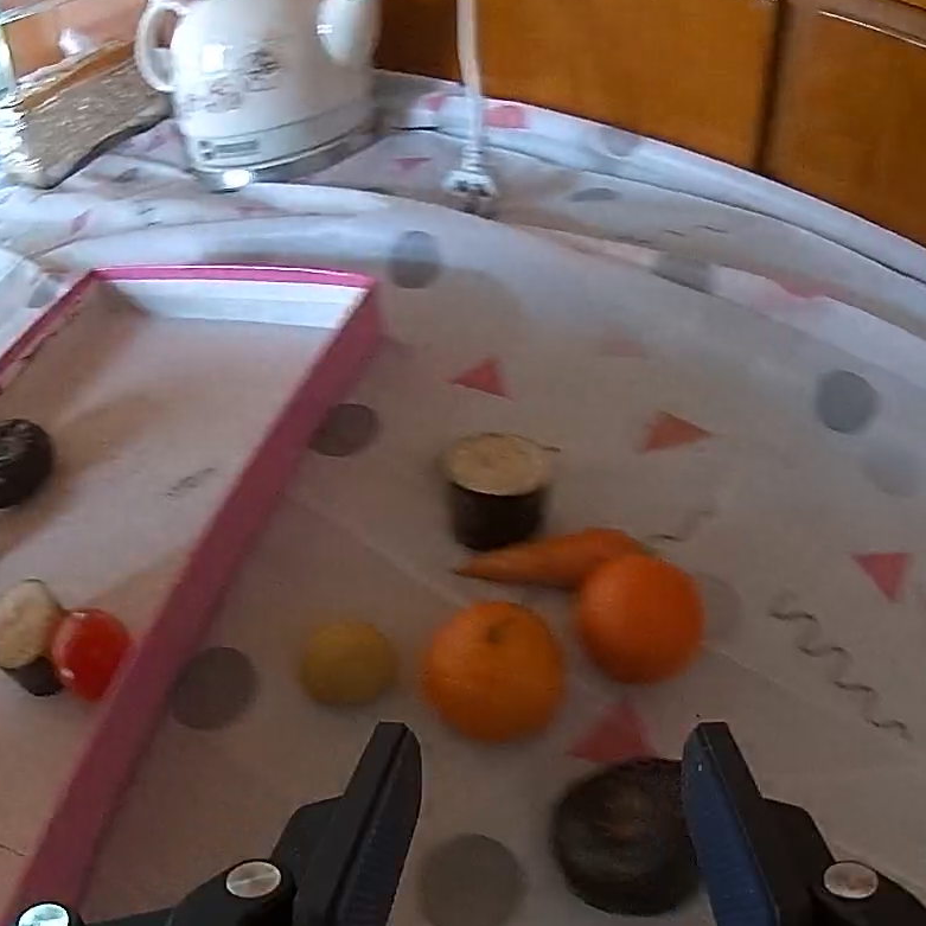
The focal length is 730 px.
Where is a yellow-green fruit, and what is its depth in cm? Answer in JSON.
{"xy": [344, 668], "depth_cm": 20.9}
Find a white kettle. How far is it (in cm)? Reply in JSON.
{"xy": [266, 74], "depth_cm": 38.9}
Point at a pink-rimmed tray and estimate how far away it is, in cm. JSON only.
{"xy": [180, 389], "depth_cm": 30.4}
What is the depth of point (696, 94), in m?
0.391
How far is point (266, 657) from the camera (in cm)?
22.8
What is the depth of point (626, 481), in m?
0.283
